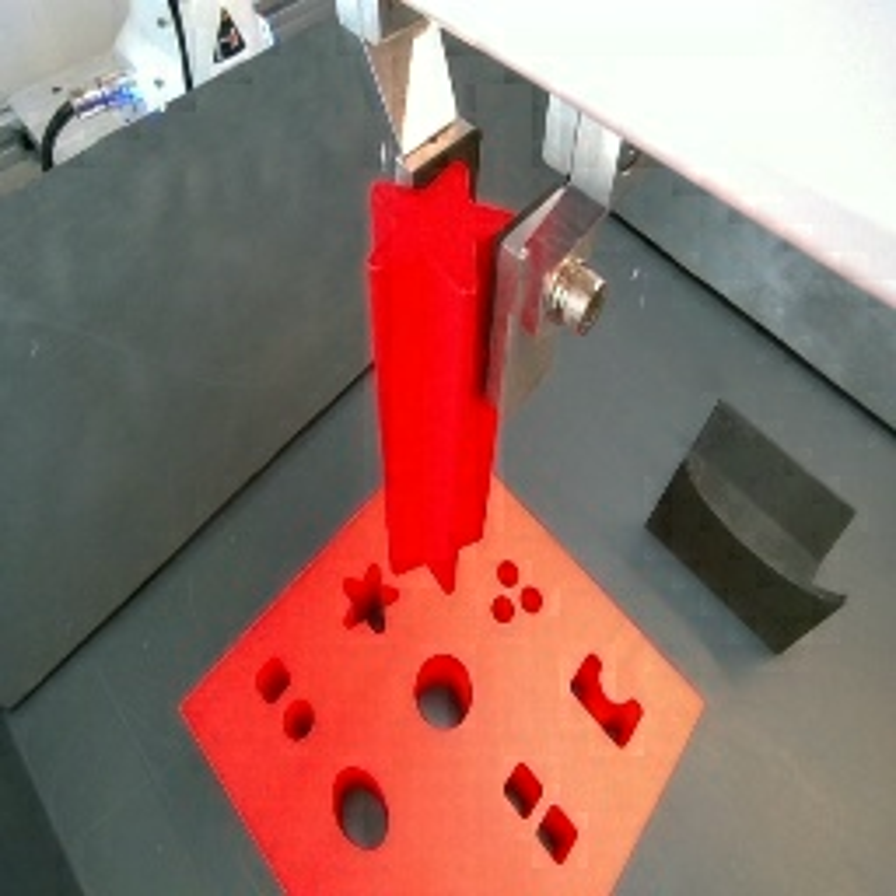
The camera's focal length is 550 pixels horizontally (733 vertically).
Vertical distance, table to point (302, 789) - 1.9 inches
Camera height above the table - 15.2 inches
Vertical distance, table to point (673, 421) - 0.0 inches
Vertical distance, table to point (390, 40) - 12.9 inches
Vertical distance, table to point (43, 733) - 0.0 inches
